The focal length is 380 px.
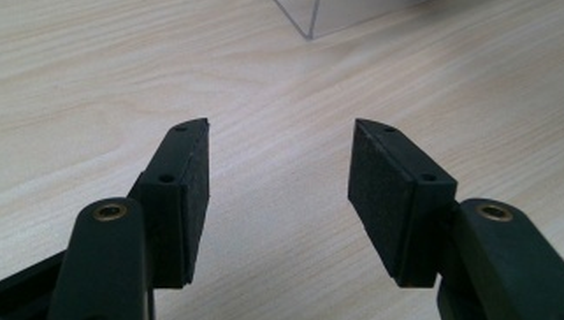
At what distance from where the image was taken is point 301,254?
144mm

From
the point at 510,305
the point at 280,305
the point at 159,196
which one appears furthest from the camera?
the point at 280,305

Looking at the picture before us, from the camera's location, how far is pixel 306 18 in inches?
8.18

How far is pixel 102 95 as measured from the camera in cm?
16.9

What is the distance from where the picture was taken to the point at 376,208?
9.8 centimetres

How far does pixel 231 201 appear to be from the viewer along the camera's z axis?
0.151 m

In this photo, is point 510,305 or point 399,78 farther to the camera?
point 399,78

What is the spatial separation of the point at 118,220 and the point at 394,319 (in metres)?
0.107

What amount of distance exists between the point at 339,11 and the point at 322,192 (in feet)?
0.308

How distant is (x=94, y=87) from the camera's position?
171mm

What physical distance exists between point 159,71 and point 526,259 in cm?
16.4

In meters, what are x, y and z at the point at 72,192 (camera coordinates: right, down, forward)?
(-0.083, 0.013, 0.145)

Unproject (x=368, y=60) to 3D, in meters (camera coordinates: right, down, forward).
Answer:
(0.044, -0.051, 0.199)

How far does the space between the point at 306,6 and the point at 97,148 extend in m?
0.135

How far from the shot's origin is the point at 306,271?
0.464ft

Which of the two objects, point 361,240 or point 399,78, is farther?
point 399,78

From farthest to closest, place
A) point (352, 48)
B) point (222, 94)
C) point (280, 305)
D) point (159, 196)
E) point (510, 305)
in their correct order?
point (352, 48), point (222, 94), point (280, 305), point (159, 196), point (510, 305)

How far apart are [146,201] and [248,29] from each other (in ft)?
0.483

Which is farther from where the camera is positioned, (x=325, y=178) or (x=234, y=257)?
(x=325, y=178)

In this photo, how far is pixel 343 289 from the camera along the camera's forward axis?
140 millimetres

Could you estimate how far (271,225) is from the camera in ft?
0.487

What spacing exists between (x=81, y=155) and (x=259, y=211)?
3.05 inches

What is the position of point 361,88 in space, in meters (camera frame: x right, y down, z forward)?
(0.038, -0.035, 0.189)
